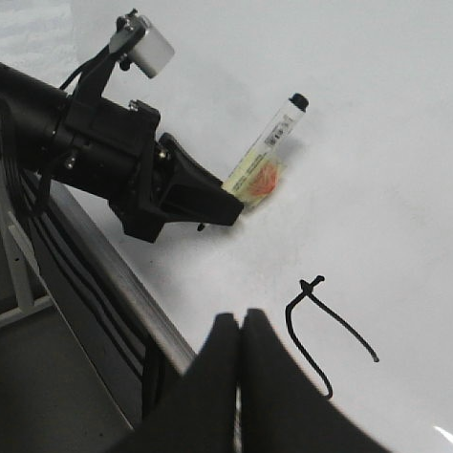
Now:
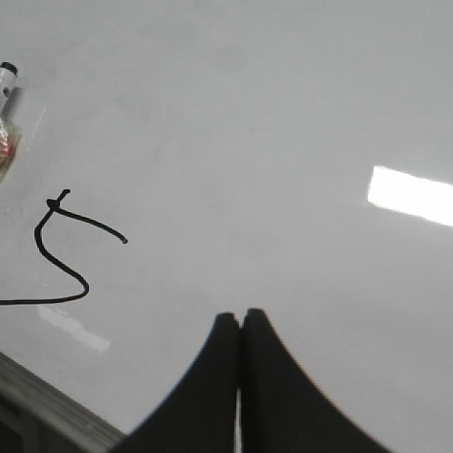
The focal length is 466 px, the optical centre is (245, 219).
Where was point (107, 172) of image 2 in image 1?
[367, 272]
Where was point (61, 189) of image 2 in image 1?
[316, 274]
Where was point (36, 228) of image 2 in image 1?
[287, 307]
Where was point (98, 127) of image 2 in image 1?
[364, 215]
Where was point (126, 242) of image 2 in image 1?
[377, 361]
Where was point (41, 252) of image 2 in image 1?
[290, 335]
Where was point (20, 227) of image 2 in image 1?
[272, 300]
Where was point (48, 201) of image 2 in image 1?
[301, 281]
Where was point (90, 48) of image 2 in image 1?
[367, 112]
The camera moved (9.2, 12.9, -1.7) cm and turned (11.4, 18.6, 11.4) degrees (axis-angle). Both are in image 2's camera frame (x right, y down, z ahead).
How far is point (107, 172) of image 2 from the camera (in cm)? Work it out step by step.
In image 1: (367, 272)
Lens distortion: small
Corrected for the turn = (367, 272) rotated by (-11.4, -18.6, -11.4) degrees = (233, 355)
Disparity in y = 355 − 172 = 183 px
Pixels from centre = 355 − 219 = 136 px
Depth = (focal length × move down − pixels from centre × move ahead) ÷ disparity = (466 × 12.9 − 136 × (-1.7)) ÷ 183 = (6011.4 − (-231.2)) ÷ 183 = 6242.6 ÷ 183 = 34.1 cm
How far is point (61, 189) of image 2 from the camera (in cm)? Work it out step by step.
In image 1: (316, 274)
Lens distortion: small
Corrected for the turn = (316, 274) rotated by (-11.4, -18.6, -11.4) degrees = (183, 371)
Disparity in y = 371 − 189 = 182 px
Pixels from centre = 371 − 219 = 152 px
Depth = (focal length × move down − pixels from centre × move ahead) ÷ disparity = (466 × 12.9 − 152 × (-1.7)) ÷ 182 = (6011.4 − (-258.4)) ÷ 182 = 6269.8 ÷ 182 = 34.4 cm
